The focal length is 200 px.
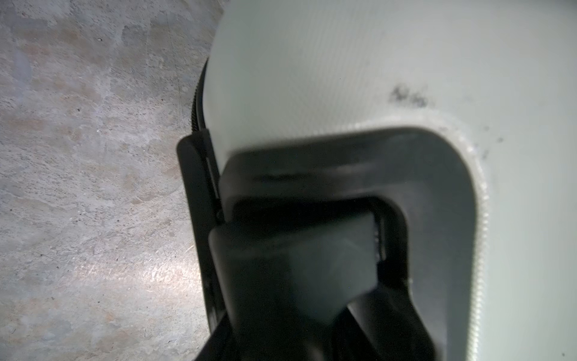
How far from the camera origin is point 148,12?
181 millimetres

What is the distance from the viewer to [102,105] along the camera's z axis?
17.7 cm

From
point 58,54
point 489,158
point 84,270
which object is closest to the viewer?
point 489,158

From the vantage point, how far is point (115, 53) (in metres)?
0.176

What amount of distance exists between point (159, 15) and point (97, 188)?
15.9 centimetres

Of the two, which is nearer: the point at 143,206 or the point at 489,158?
the point at 489,158

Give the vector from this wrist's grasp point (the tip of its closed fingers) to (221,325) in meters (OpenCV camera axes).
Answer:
(-0.022, -0.004, -0.025)

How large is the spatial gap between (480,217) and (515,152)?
0.82 inches

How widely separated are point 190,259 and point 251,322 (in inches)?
7.84

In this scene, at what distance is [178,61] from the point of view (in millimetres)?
195

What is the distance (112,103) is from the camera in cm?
18.0

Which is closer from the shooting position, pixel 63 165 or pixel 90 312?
pixel 63 165

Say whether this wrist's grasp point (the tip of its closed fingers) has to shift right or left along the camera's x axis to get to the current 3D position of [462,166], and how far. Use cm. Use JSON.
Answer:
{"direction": "right", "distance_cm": 5.1}

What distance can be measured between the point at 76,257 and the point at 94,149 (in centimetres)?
9.6

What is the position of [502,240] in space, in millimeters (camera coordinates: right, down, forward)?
(70, 17, 65)

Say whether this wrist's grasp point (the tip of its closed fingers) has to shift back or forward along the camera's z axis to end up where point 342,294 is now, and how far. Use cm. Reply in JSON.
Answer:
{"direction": "back", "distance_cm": 3.0}

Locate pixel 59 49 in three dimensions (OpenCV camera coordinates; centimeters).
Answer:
(-18.2, -10.1, 16.2)

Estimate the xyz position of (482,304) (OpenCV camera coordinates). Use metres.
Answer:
(0.068, 0.039, 0.069)

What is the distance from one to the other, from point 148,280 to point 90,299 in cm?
4.9

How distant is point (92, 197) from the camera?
0.185 metres

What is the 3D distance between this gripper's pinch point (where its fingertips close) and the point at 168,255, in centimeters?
17.9

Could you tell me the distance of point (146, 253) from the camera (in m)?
0.210

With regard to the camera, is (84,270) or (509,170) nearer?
(509,170)

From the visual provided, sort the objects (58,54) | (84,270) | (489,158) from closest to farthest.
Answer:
(489,158) → (58,54) → (84,270)

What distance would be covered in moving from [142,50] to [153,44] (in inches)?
0.42

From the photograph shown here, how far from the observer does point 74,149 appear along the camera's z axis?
0.175 m

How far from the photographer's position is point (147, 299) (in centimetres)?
21.8
